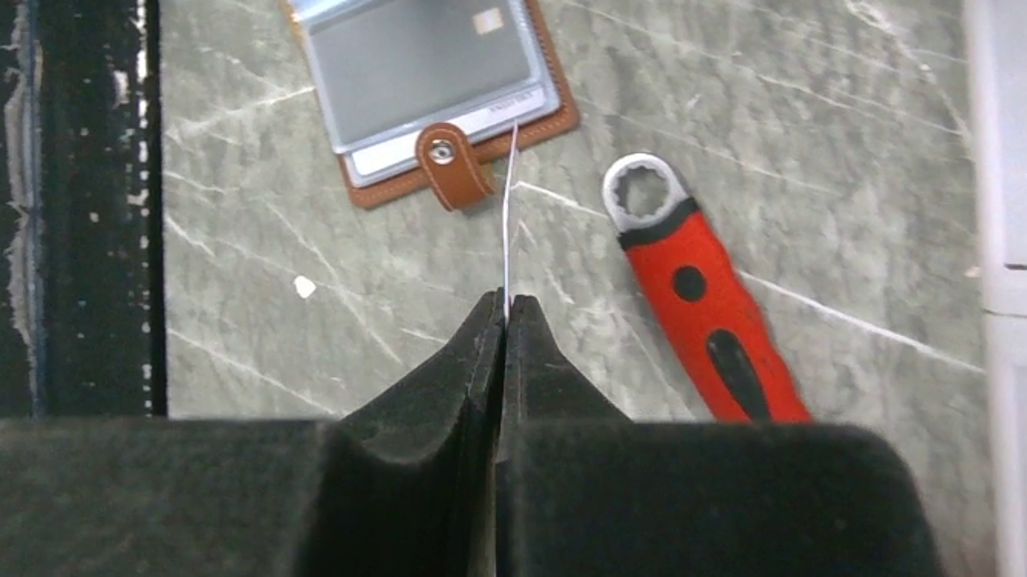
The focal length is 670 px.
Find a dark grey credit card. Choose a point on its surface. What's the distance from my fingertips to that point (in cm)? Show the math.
Where the fingertips would meet: pixel (508, 310), depth ≈ 14.9 cm
Dark grey credit card: pixel (419, 52), depth ≈ 27.3 cm
Ahead = object depth - fingertip depth = 27.3 - 14.9 = 12.4 cm
Right of the fingertips ≈ -4.1 cm
Down from the fingertips ≈ -9.0 cm
Total distance = sqrt(ahead^2 + right^2 + down^2) = sqrt(12.4^2 + (-4.1)^2 + (-9.0)^2) = 15.9 cm
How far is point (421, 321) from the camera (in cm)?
29.1
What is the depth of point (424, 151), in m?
0.256
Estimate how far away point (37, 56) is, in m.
0.321
